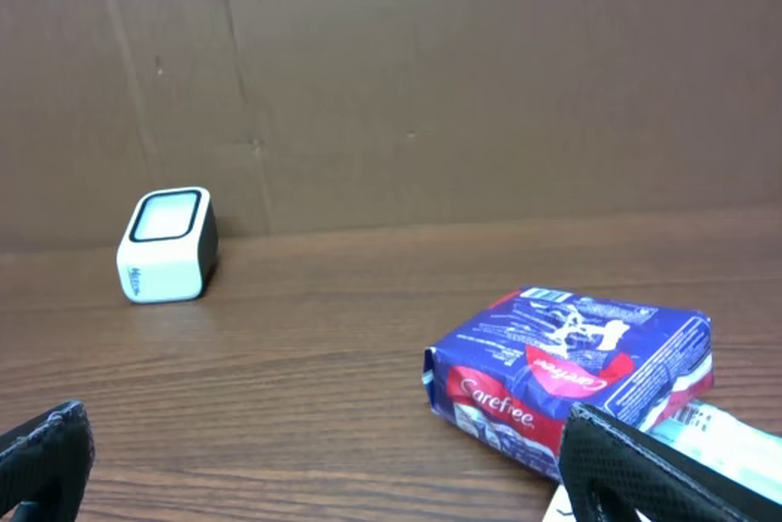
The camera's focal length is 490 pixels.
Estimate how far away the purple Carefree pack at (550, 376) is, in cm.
28.7
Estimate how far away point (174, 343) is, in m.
0.456
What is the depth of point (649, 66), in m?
0.522
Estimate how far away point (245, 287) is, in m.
0.537
